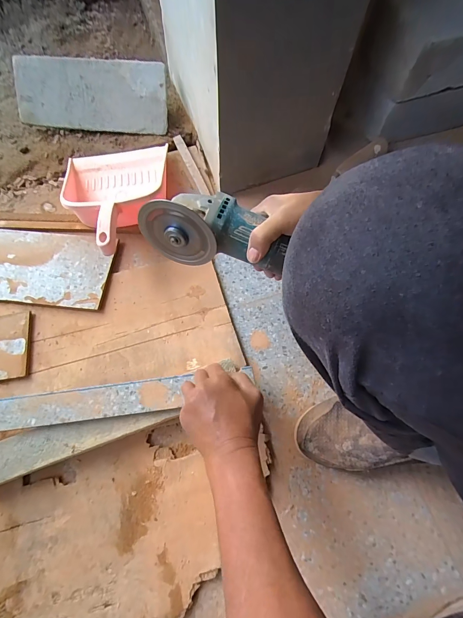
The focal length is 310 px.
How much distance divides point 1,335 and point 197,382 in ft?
1.338

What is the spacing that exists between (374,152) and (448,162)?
605 millimetres

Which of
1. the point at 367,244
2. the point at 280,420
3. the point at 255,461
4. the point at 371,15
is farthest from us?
the point at 371,15

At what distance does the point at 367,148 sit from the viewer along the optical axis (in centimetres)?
64.4

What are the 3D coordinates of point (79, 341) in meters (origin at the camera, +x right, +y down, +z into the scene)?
(-0.276, 0.059, 0.561)

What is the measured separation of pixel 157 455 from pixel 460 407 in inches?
17.45

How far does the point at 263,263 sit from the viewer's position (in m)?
0.418

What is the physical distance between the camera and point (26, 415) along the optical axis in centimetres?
46.3

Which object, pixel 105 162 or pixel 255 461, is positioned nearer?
pixel 255 461

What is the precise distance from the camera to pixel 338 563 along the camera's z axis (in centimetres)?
43.3

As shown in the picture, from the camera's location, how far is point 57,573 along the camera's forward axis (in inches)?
16.74

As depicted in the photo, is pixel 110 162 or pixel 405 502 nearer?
pixel 405 502

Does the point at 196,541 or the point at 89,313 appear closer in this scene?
the point at 196,541

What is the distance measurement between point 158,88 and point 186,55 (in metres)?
0.113

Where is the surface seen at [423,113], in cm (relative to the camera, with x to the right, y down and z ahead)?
(39.8, -40.4, 68.1)

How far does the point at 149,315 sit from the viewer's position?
1.895ft

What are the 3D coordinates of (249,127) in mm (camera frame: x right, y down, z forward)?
(33, -339, 602)

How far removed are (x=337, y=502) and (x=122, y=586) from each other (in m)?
0.329

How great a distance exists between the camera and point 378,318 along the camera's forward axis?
0.472 feet

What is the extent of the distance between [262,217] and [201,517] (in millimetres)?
434

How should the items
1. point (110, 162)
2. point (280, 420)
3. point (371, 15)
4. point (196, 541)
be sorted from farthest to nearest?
point (110, 162) > point (371, 15) > point (280, 420) > point (196, 541)

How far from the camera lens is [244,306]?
0.593 metres

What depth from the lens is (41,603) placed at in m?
0.412
